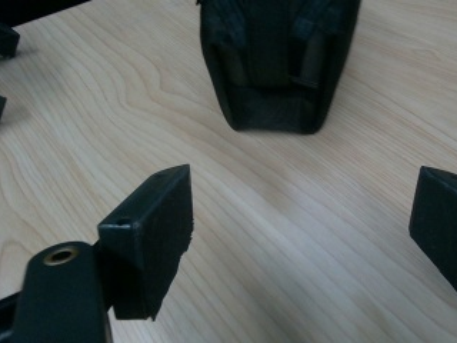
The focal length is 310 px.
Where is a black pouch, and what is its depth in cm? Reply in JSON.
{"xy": [276, 42], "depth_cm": 14.2}
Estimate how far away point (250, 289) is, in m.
0.130
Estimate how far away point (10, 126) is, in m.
0.205
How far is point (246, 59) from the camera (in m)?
0.148
